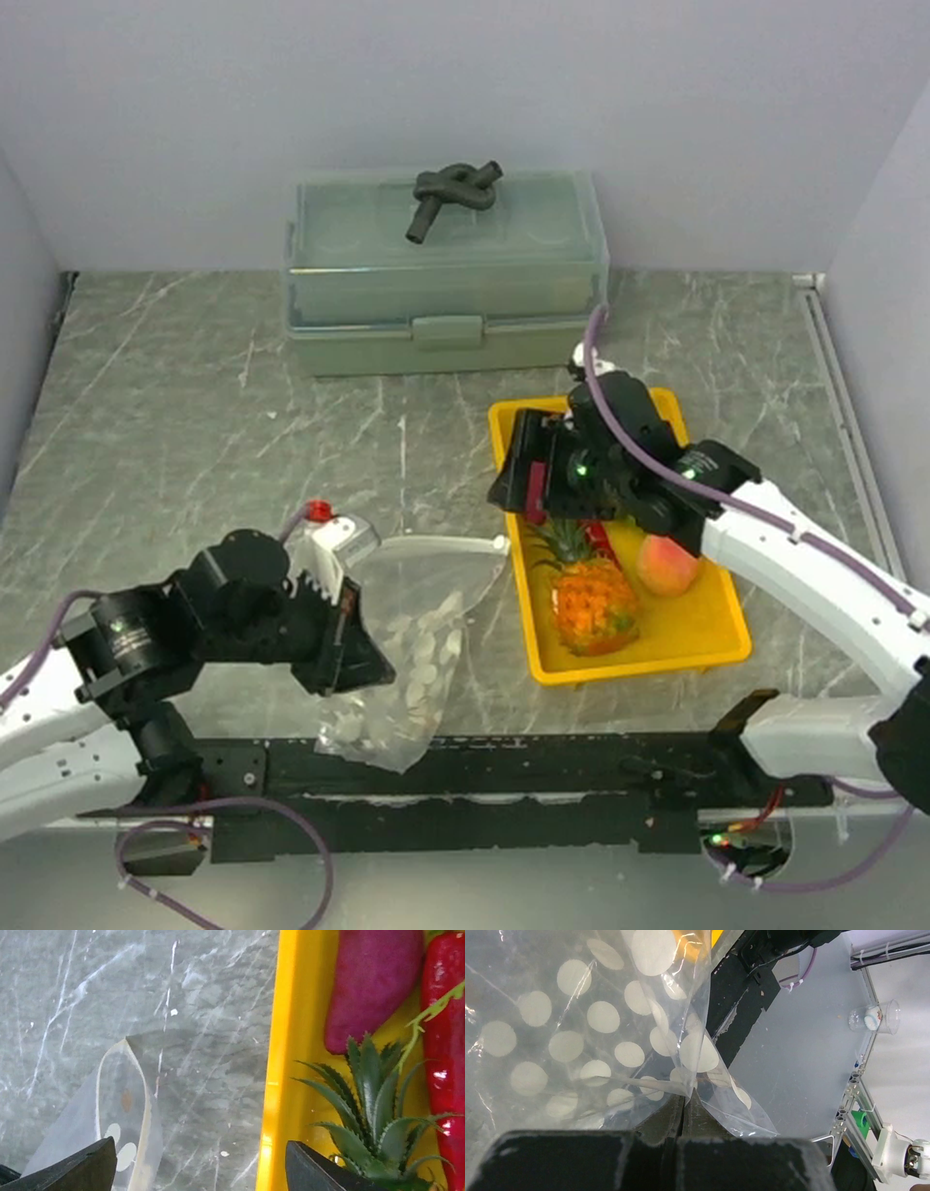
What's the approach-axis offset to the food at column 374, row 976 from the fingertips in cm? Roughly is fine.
11 cm from the fingertips.
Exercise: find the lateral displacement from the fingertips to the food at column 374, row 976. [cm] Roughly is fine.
About 10 cm right.
